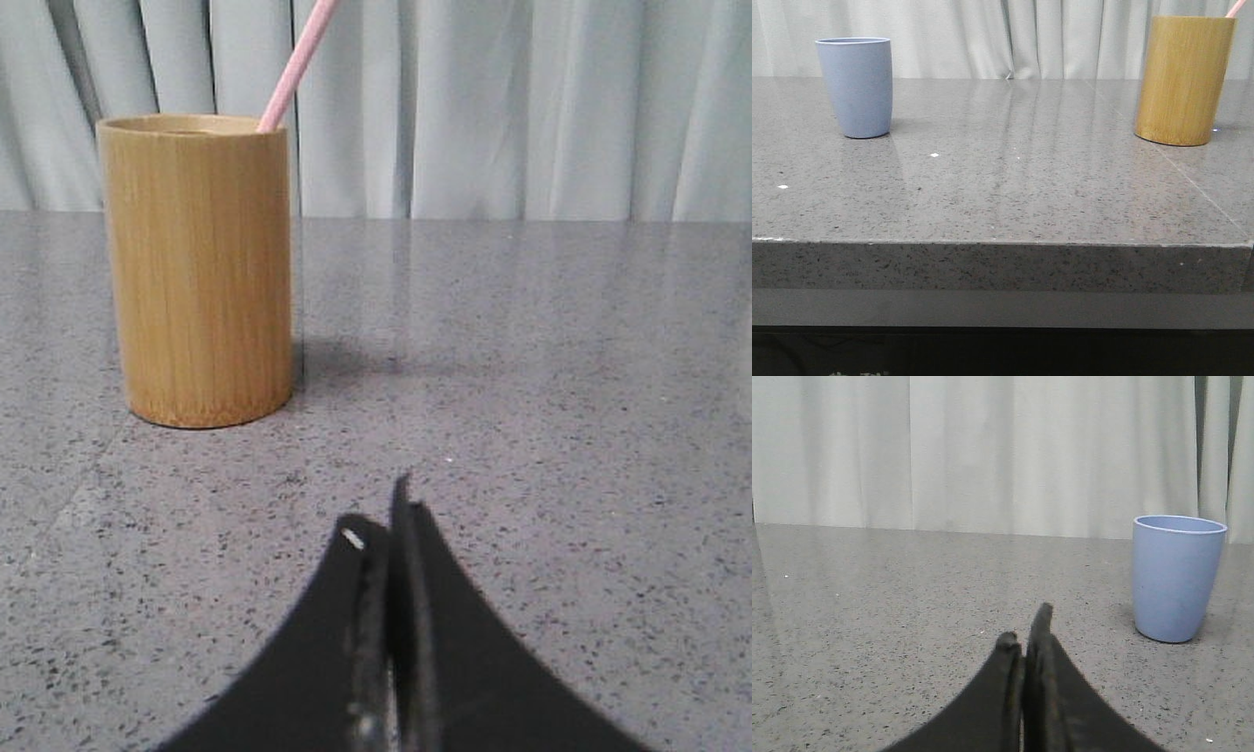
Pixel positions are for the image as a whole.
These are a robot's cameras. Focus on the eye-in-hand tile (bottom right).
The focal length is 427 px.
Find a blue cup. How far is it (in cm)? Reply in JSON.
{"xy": [1179, 579], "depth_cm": 36.2}
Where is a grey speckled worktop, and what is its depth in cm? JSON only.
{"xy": [884, 639], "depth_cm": 37.7}
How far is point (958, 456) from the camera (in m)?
0.76
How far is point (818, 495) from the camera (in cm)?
78.2
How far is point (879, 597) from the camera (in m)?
0.47
